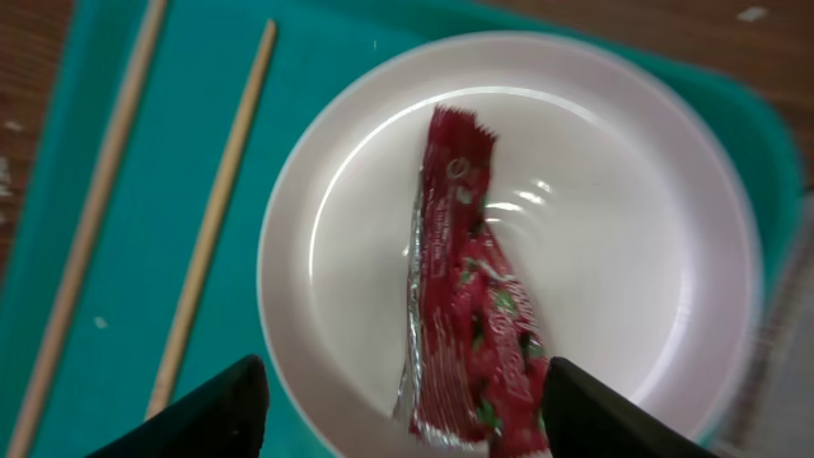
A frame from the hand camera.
Prompt: From the hand camera, give the red crinkled wrapper at (x=471, y=393)'s vertical offset from the gripper centerline. (in millimetres) Number only. Use signs: + is up.
Response: -58

Prompt: Check the distance from my fingertips to the large white plate at (x=620, y=211). (in millimetres) Number only.
Response: 116

Prompt: Left or right: where is the red crinkled wrapper at (x=471, y=393) relative to the jaws?
Response: right

Prompt: how far do the fingers have to go forward to get to the red crinkled wrapper at (x=471, y=393)
(in millimetres) Number only.
Response: 51

